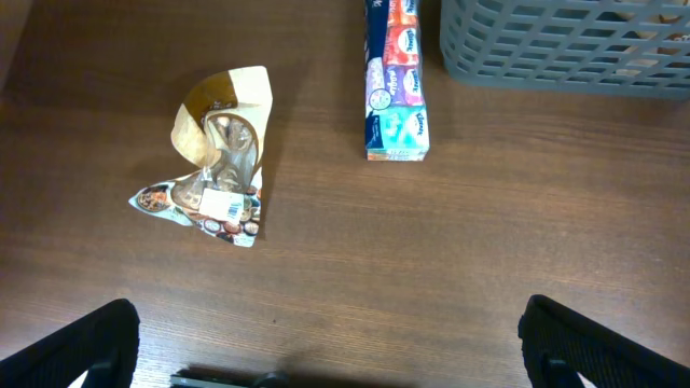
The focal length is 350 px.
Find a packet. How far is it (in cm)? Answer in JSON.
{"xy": [209, 199], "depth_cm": 41.1}
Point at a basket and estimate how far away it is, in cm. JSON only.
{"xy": [605, 46], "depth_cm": 34.4}
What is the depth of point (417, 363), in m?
0.397
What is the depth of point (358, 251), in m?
0.429
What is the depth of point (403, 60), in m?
0.416
